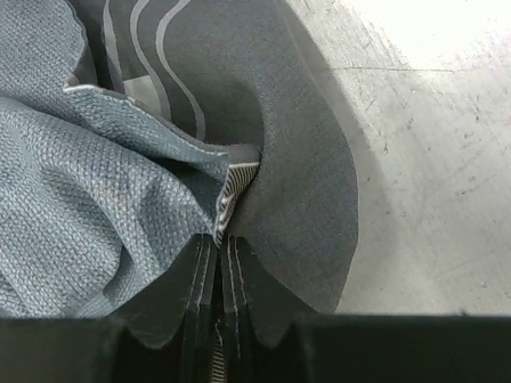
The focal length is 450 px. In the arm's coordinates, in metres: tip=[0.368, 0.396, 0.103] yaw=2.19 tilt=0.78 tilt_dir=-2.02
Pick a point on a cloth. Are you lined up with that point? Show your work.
Cloth: at (188, 32)
Going straight down, the gripper lands at: (238, 220)
Gap right in the image ≈ -0.044 m
Gap up in the image ≈ 0.074 m
Image right, in the arm's axes = (cos(yaw), sin(yaw)) = (cos(2.19), sin(2.19)) = (-0.580, 0.814)
Image up, in the arm's axes = (-sin(yaw), cos(yaw)) = (-0.814, -0.580)
Move = gap right * image right + gap up * image up = -0.044 * (-0.580, 0.814) + 0.074 * (-0.814, -0.580) = (-0.035, -0.079) m
New position = tip + move = (0.368, 0.396) + (-0.035, -0.079) = (0.333, 0.317) m
Length of the move = sqrt((-0.035)^2 + (-0.079)^2) = 0.086 m
Lined up (within 0.02 m)? 0.086 >= 0.02, so no
